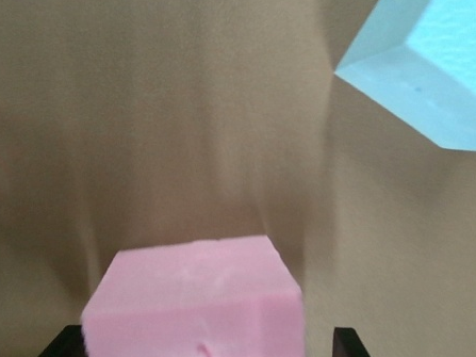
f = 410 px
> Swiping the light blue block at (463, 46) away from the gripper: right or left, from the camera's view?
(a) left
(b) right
b
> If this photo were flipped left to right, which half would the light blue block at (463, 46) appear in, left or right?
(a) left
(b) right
a
